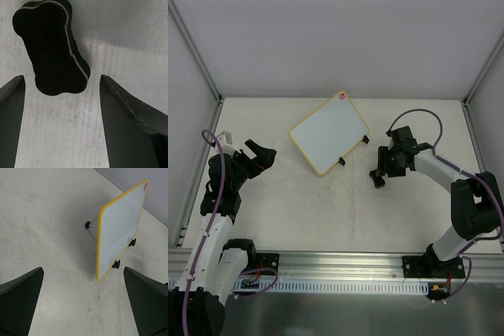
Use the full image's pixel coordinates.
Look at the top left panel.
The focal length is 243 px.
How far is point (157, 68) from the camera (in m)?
0.17
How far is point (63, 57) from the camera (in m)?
0.17
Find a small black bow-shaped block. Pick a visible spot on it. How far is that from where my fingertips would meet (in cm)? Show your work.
Where the fingertips would meet: at (59, 82), depth ≈ 14.9 cm
Small black bow-shaped block: at (50, 45), depth ≈ 16.4 cm
Forward = object depth − fingertip depth = 16.4 − 14.9 = 1.5 cm
Right of the fingertips ≈ -0.6 cm
Down from the fingertips ≈ -2.3 cm
Total distance = √(forward² + right² + down²) = √(1.5² + (-0.6)² + (-2.3)²) = 2.8 cm
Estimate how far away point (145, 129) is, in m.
0.07
